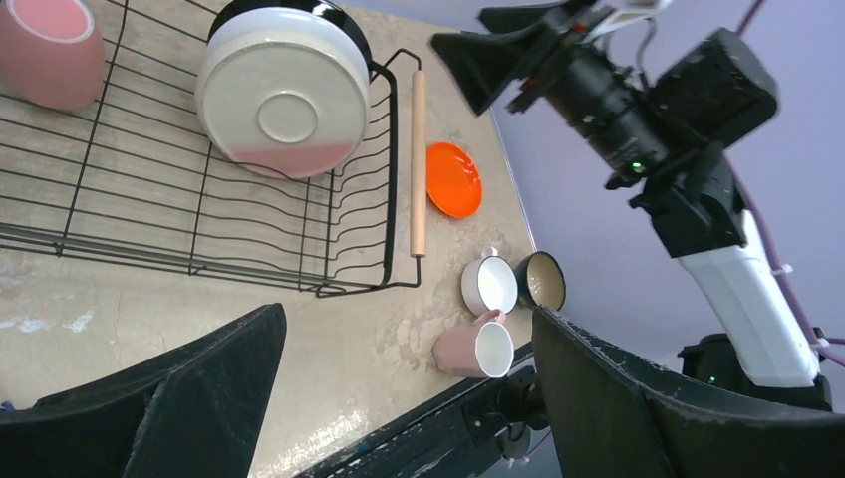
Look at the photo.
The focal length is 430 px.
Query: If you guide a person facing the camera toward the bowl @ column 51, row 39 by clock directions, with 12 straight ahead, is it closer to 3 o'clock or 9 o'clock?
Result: 3 o'clock
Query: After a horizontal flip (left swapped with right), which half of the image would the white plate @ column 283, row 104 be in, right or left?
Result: Right
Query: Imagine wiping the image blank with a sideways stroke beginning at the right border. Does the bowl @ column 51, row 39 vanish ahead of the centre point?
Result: No
